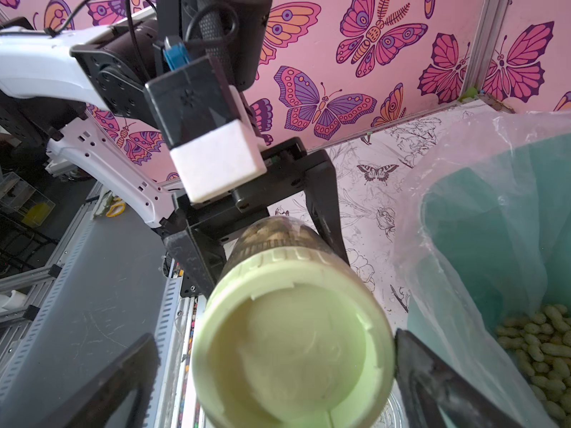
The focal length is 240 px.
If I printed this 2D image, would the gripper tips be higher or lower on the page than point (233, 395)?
In the 2D image, the gripper tips appear higher than point (233, 395).
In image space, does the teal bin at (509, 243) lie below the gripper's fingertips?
No.
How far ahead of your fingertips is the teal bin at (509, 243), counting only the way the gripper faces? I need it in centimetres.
To be level with the teal bin at (509, 243), the gripper must still advance 12.7 cm.
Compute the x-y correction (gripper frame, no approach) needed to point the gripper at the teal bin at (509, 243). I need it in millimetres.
Aligning the claw with the teal bin at (509, 243) in the tool frame takes 218 mm right and 38 mm down.
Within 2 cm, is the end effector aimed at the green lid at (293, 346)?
Yes
